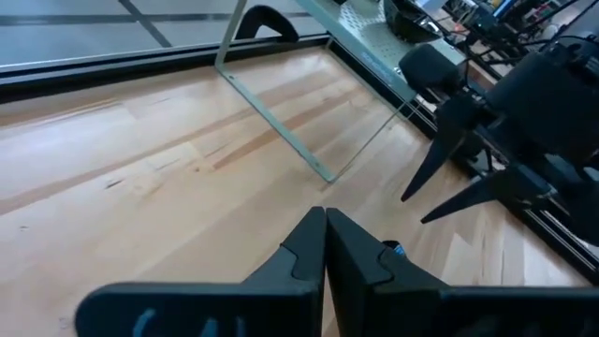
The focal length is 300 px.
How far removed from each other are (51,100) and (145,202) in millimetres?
127

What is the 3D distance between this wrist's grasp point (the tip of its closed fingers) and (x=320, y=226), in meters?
0.023

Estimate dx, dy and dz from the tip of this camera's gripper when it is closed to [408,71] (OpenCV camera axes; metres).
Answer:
(0.072, -0.095, 0.122)

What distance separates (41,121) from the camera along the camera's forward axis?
249 mm

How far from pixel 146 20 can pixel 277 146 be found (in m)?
1.950

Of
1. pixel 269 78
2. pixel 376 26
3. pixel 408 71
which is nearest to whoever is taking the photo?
pixel 408 71

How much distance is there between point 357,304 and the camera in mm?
68

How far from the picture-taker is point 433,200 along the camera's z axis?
1.550 feet

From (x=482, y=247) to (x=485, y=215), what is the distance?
0.089 metres

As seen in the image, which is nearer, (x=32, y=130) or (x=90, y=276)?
(x=90, y=276)

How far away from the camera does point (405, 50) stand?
1.179 feet

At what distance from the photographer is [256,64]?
0.470 meters

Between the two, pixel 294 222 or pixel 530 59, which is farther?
pixel 294 222

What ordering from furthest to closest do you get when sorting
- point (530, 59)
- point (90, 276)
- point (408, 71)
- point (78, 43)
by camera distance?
point (78, 43) > point (408, 71) > point (90, 276) > point (530, 59)

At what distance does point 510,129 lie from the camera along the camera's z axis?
202mm

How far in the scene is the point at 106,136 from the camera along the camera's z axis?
27.0 centimetres

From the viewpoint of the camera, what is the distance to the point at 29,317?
0.575 feet

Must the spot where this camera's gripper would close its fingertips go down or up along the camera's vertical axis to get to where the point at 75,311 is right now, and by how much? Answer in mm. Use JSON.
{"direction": "down", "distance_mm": 68}

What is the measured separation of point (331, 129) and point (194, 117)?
0.205 m

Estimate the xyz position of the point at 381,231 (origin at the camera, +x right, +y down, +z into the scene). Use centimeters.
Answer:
(9.8, 7.4, 37.1)

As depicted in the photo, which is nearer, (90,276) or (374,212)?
(90,276)

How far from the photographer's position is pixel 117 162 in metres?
0.260

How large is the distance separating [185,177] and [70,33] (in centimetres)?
171.9

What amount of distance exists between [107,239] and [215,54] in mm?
277

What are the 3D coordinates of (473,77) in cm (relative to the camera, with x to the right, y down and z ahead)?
(78.5, -43.0, 137.7)

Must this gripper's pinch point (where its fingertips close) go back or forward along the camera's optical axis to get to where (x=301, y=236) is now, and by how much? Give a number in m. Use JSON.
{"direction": "back", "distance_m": 0.030}

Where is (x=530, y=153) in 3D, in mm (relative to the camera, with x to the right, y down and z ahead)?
(154, -12, 202)
